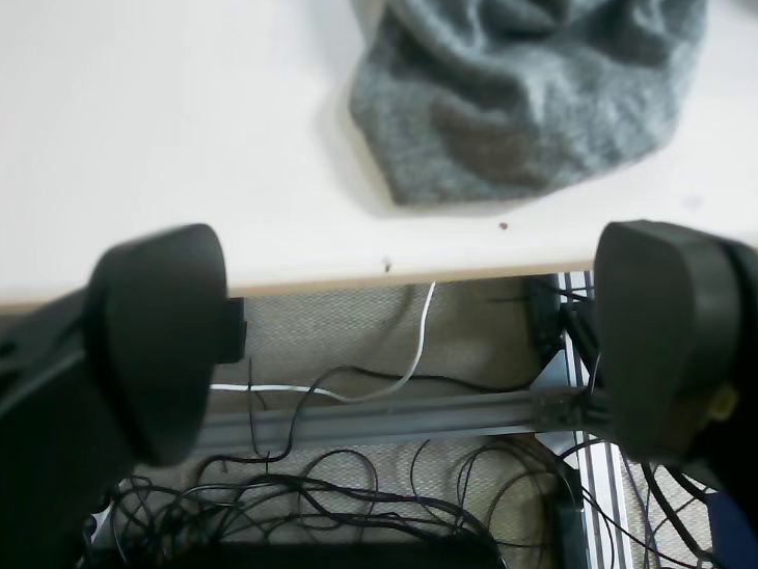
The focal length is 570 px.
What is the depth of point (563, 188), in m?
0.157
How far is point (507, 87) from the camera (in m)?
0.140
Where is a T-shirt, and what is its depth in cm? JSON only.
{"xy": [528, 71], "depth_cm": 13.8}
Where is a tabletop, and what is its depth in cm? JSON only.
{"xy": [9, 123], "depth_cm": 17.4}
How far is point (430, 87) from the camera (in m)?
0.146
